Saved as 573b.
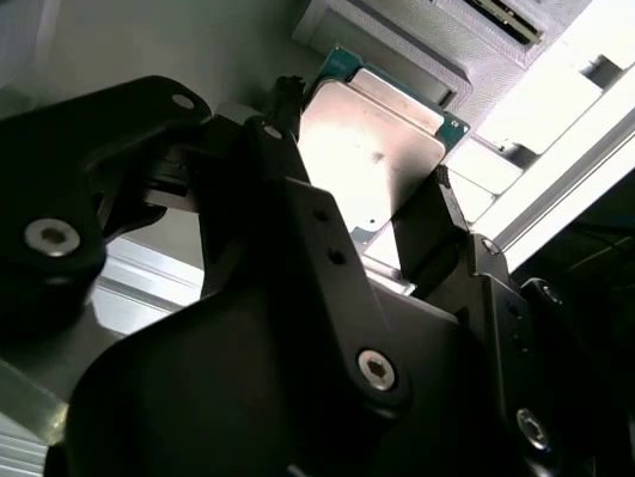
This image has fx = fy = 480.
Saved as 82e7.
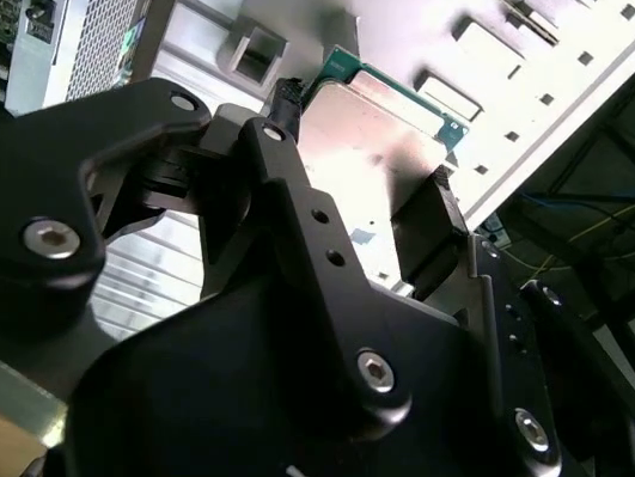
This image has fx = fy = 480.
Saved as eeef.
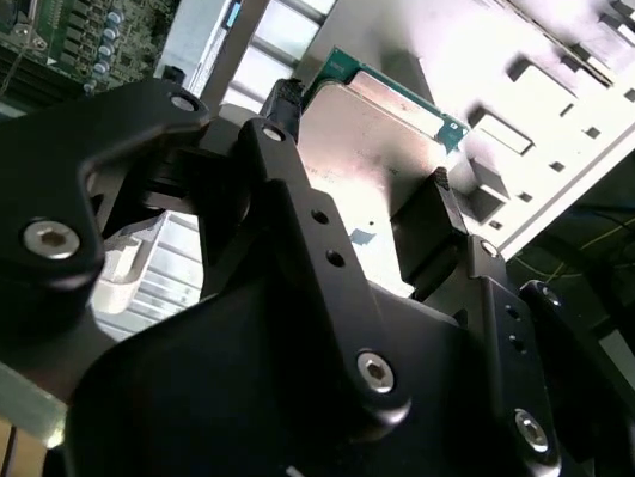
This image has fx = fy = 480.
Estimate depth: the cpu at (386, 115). 14 centimetres
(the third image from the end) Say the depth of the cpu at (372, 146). 14 centimetres
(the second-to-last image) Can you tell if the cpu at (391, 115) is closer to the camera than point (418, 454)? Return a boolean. false
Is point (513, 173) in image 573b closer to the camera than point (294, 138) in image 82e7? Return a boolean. false
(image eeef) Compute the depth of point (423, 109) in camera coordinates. 14 centimetres
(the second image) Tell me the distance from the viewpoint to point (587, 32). 35 centimetres
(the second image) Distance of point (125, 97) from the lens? 10 centimetres
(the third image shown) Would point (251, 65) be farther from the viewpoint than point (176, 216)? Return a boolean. false
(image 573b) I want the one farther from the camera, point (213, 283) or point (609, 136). point (609, 136)
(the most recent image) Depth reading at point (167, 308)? 57 centimetres
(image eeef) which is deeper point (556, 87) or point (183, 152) point (556, 87)
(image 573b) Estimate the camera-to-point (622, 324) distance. 145 centimetres
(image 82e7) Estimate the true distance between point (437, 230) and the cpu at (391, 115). 4 centimetres
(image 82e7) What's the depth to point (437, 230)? 14 centimetres
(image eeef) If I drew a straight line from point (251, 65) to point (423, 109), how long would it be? 27 centimetres
